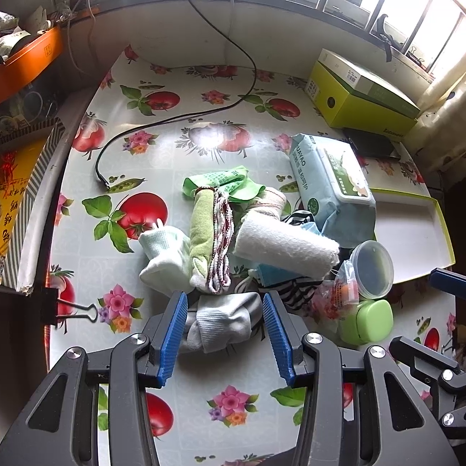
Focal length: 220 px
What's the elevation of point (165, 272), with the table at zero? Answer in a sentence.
Its height is 0.042m.
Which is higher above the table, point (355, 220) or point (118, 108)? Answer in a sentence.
It's point (355, 220).
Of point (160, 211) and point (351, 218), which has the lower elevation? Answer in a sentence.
It's point (160, 211).
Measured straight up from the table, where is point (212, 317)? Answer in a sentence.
It's 0.045m up.
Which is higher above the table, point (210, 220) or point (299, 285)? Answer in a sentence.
Point (210, 220) is higher.
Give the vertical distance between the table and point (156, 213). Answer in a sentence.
It's 0.000m up.
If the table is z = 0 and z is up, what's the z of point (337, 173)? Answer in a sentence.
Its height is 0.067m.
